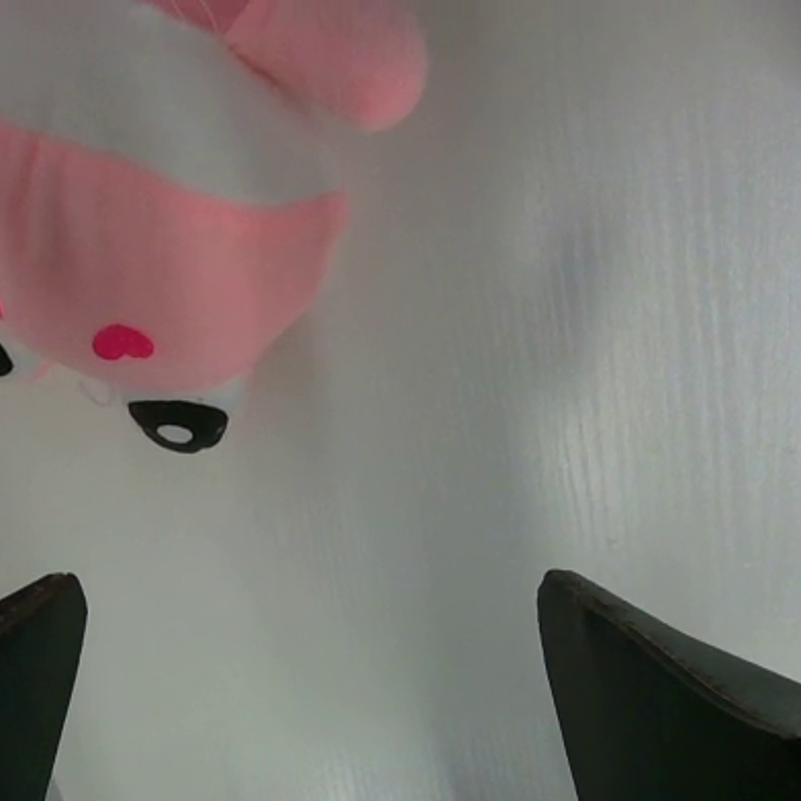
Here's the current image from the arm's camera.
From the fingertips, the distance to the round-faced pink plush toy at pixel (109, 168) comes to 0.095 m.
